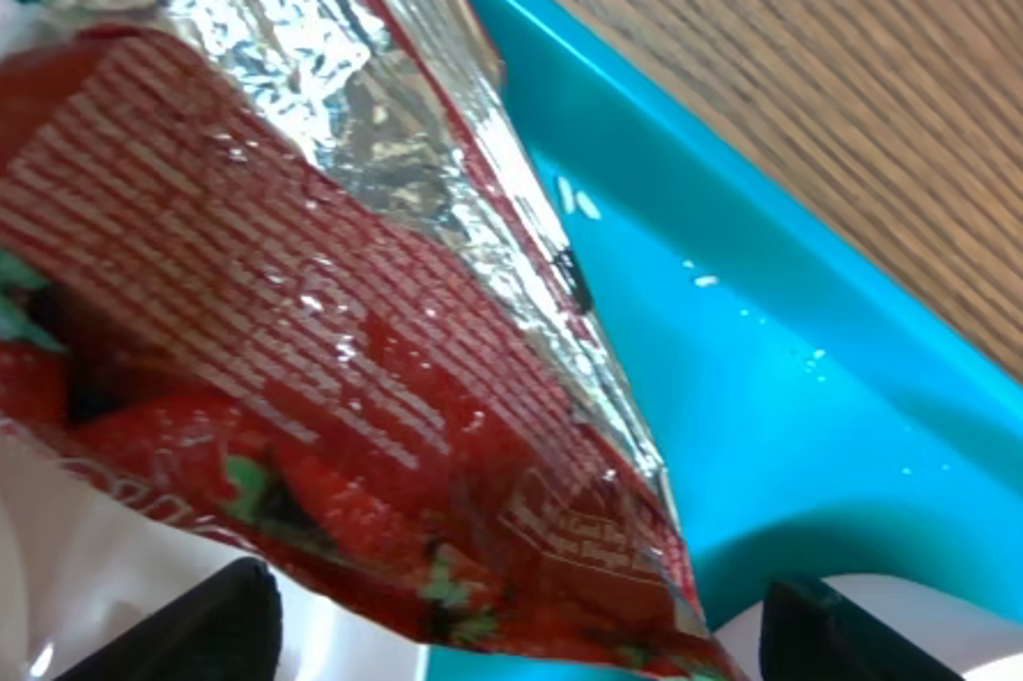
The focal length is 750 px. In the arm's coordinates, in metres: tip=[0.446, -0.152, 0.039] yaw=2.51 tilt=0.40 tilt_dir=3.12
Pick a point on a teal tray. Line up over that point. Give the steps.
Teal tray: pixel (867, 456)
Going straight down, the gripper lands at: (517, 599)
Offset right in the image ≈ 0.093 m
Offset up in the image ≈ -0.007 m, ignoring height (the point only appears above the landing spot because of the viewpoint)
Image right, in the arm's axes = (cos(yaw), sin(yaw)) = (cos(2.51), sin(2.51)) = (-0.807, 0.590)
Image up, in the arm's axes = (-sin(yaw), cos(yaw)) = (-0.590, -0.807)
Move = offset right × image right + offset up × image up = 0.093 × (-0.807, 0.590) + (-0.007) × (-0.590, -0.807) = (-0.071, 0.061) m
Target = tip + move = (0.446, -0.152) + (-0.071, 0.061) = (0.375, -0.091) m
Length of the move = √((-0.071)² + 0.061²) = 0.094 m
Lined up before the move (within 0.02 m)? 0.094 ≥ 0.02, so no
